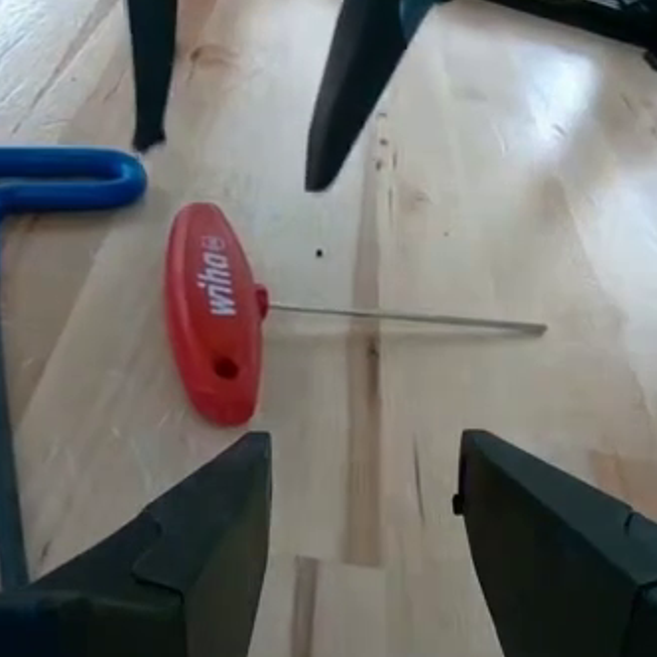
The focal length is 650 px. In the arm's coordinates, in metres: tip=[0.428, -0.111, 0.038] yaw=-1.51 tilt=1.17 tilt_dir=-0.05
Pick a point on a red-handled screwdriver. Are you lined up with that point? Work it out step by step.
Red-handled screwdriver: at (215, 338)
Spot straight below the gripper: (315, 576)
Offset right in the image ≈ -0.029 m
Offset up in the image ≈ 0.051 m
Image right, in the arm's axes = (cos(yaw), sin(yaw)) = (cos(-1.51), sin(-1.51)) = (0.061, -0.998)
Image up, in the arm's axes = (-sin(yaw), cos(yaw)) = (0.998, 0.061)
Move = offset right × image right + offset up × image up = -0.029 × (0.061, -0.998) + 0.051 × (0.998, 0.061) = (0.049, 0.032) m
Goal = tip + move = (0.428, -0.111) + (0.049, 0.032) = (0.477, -0.079) m
Distance to move = √(0.049² + 0.032²) = 0.059 m
Lined up (within 0.02 m)? 0.059 ≥ 0.02, so no
